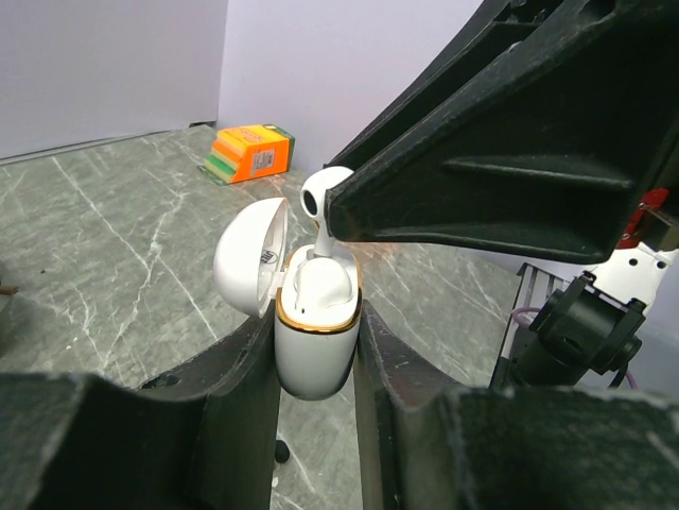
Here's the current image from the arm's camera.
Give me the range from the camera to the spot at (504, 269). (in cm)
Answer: 70.1 cm
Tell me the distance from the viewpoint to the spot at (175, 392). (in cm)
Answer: 7.0 cm
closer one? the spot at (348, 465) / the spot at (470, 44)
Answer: the spot at (470, 44)
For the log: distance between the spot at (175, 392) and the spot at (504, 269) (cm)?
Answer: 70.3 cm
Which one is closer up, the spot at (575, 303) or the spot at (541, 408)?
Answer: the spot at (541, 408)
